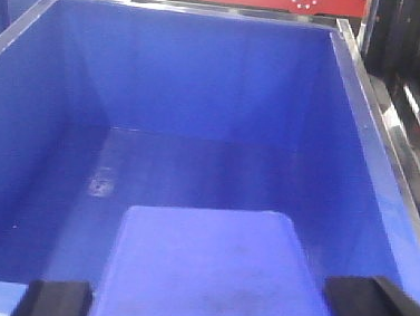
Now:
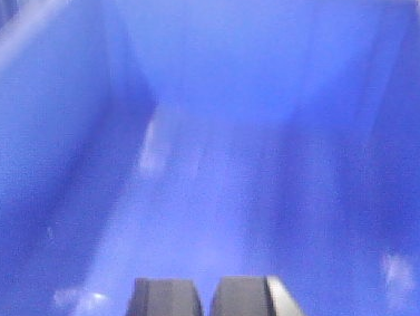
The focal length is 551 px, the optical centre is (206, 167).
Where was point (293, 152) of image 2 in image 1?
[231, 163]
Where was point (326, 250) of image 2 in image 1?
hidden
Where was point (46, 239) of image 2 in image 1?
[10, 235]
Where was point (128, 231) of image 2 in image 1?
[85, 227]
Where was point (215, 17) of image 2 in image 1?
[162, 46]
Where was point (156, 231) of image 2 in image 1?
[110, 227]
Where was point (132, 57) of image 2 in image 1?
[88, 82]
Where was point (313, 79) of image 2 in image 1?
[247, 101]
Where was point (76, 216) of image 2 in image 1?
[37, 215]
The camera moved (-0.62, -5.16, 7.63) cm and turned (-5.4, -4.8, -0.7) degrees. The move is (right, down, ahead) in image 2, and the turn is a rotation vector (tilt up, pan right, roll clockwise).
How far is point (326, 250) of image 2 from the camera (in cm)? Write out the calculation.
Same point in image 1: hidden, so can't triangulate
Estimated depth ≈ 49.9 cm
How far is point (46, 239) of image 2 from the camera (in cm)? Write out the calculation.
Same point in image 1: (10, 235)
Lens distortion: small
Corrected for the turn = (10, 235) rotated by (5.4, 4.8, 0.7) degrees = (61, 180)
Disparity in y = 180 - 239 = -59 px
Pixels from centre = 180 - 167 = 13 px
Depth = (focal length · move down - pixels from centre · move ahead) / disparity = (551 · (-5.16) - 13 · 7.63) / (-59) = (-2843.16 - 99.19) / (-59) = -2942.35 / (-59) = 49.9 cm
